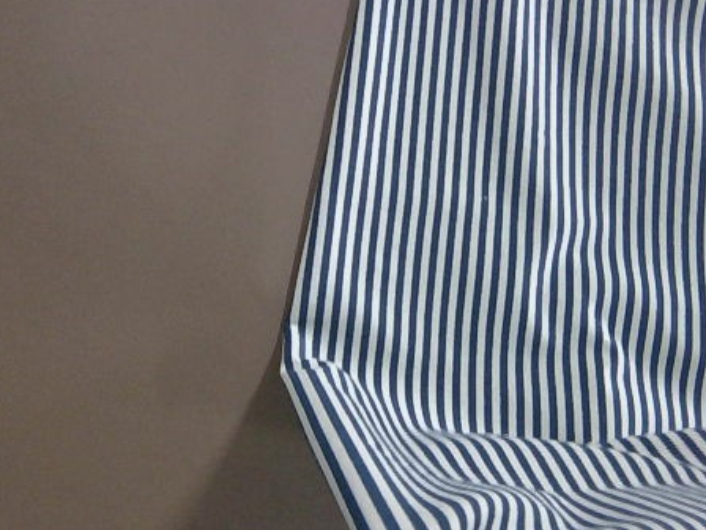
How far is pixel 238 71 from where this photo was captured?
0.284 metres

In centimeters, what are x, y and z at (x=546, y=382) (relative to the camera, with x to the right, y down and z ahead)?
(7.7, 4.7, 29.7)

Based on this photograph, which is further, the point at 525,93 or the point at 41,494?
the point at 525,93

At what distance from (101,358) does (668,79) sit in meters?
0.263

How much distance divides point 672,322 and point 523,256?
0.241 ft

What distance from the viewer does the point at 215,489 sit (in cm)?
26.6

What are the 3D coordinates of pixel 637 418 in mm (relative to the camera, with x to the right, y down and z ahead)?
(116, 63, 302)

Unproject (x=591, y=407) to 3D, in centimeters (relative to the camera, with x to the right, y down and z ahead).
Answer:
(9.6, 5.7, 29.8)

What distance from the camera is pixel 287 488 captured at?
0.269 metres

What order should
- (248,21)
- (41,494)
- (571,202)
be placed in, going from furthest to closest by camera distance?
(571,202) > (248,21) > (41,494)

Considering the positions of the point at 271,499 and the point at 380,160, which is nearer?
the point at 271,499

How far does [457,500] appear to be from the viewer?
0.671ft

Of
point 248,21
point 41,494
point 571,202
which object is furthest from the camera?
point 571,202

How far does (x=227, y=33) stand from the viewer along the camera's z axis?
285 mm

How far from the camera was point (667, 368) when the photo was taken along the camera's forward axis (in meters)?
0.310

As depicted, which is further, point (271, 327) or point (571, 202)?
point (571, 202)

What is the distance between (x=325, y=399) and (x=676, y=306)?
0.539 feet

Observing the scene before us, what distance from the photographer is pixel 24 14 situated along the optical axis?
275 mm

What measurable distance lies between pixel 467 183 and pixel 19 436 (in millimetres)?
193

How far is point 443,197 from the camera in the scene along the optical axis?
0.964 ft

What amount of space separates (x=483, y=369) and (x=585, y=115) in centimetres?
11.8

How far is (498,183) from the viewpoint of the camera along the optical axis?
0.299 metres

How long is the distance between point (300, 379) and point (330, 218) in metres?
0.063
